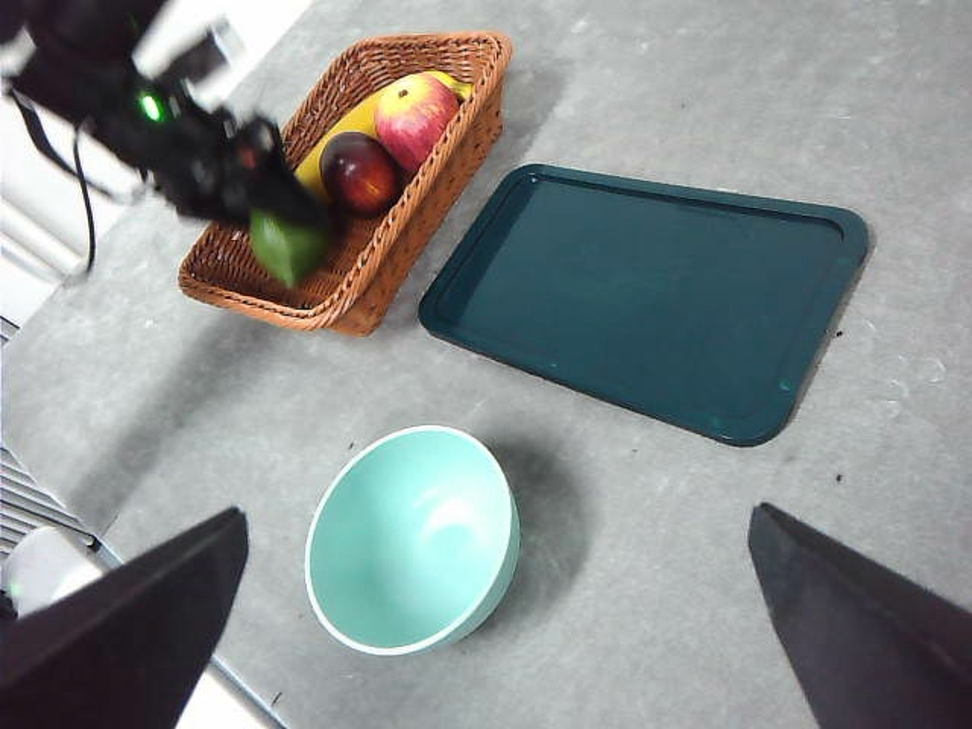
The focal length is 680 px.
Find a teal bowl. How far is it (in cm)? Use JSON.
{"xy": [409, 536], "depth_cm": 40.8}
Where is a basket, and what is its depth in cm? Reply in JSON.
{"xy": [386, 227], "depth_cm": 48.0}
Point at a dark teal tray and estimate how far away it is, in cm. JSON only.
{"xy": [644, 296], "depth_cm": 43.6}
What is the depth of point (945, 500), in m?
0.316
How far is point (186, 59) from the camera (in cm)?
43.2
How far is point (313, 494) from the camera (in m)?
0.463
